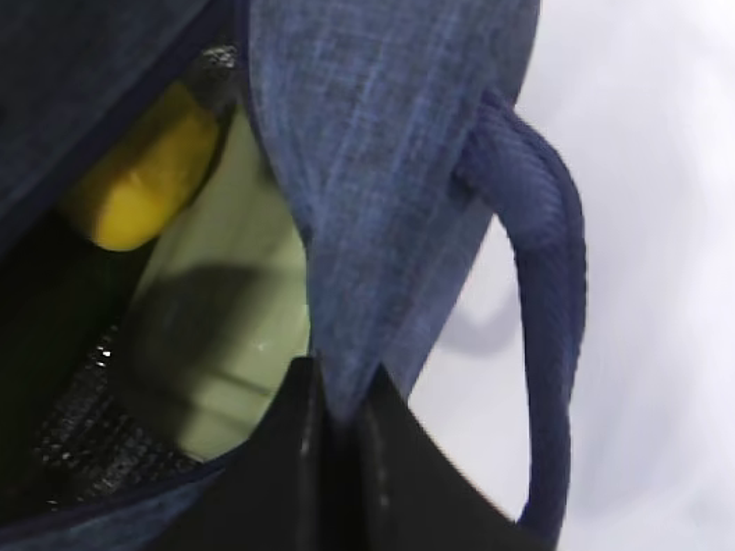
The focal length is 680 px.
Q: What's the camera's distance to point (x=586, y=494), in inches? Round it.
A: Point (x=586, y=494) sits about 12 inches away.
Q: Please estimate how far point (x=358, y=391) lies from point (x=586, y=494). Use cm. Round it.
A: Best guess: 24 centimeters.
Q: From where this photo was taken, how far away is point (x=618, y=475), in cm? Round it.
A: 31 centimeters from the camera.
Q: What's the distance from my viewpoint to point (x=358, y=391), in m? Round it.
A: It's about 0.10 meters away.
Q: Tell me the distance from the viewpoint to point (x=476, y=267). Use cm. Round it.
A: Roughly 32 centimeters.
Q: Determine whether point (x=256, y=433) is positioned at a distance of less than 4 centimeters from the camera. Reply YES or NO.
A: NO
